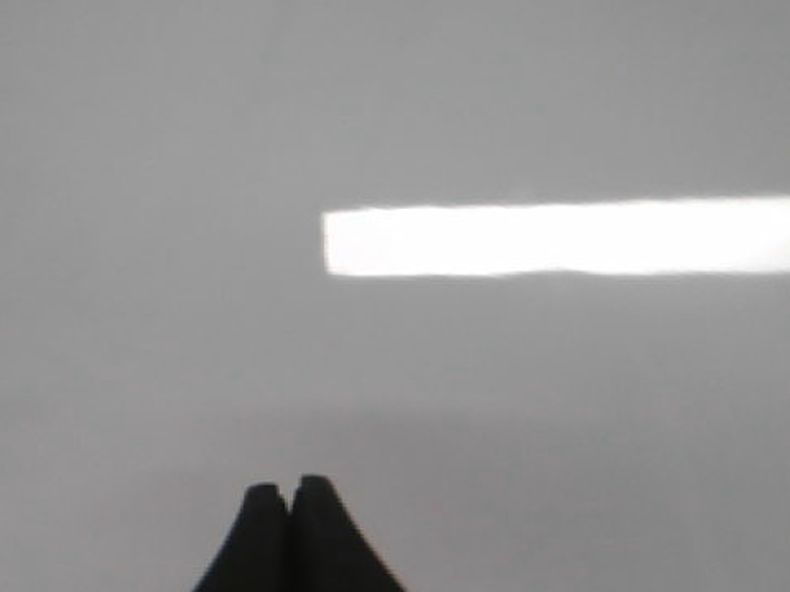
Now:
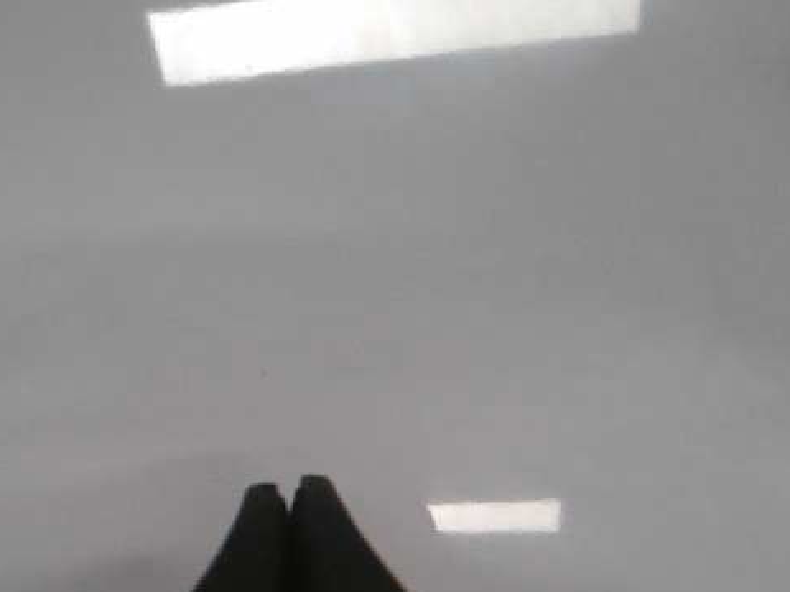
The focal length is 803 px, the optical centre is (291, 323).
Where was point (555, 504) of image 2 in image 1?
out of view
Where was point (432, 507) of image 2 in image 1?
out of view
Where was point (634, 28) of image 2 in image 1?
out of view
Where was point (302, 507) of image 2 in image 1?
on the gripper
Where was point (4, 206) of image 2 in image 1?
hidden
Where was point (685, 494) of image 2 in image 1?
out of view
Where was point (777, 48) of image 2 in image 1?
out of view
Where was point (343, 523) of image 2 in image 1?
on the gripper
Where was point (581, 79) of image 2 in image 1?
out of view
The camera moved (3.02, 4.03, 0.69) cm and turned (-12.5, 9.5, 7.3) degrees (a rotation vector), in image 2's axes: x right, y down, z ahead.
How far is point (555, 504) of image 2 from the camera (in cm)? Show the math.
In image 1: out of view, so can't triangulate
Depth by eye ≈ 15.5 cm
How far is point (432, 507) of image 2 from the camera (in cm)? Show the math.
In image 1: out of view, so can't triangulate
Depth by eye ≈ 15.8 cm
